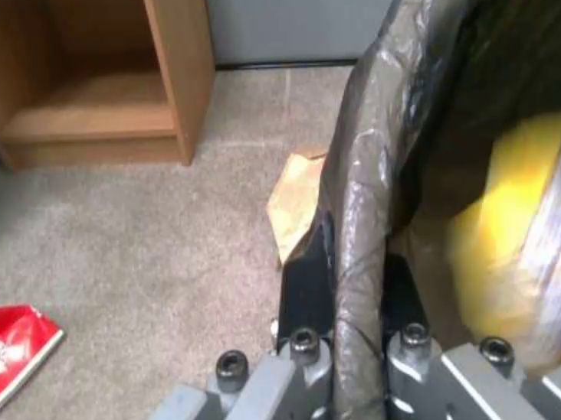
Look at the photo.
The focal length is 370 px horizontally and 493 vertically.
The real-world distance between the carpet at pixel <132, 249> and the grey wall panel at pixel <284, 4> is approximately 57 centimeters.
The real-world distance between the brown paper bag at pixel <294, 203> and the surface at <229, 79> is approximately 46 centimeters.
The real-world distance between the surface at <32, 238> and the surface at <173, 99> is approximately 33 centimeters.
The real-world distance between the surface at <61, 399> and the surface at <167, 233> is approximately 26 centimeters.
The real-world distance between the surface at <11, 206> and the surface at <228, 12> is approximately 58 centimeters.
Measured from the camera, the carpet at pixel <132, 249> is 69 centimeters away.
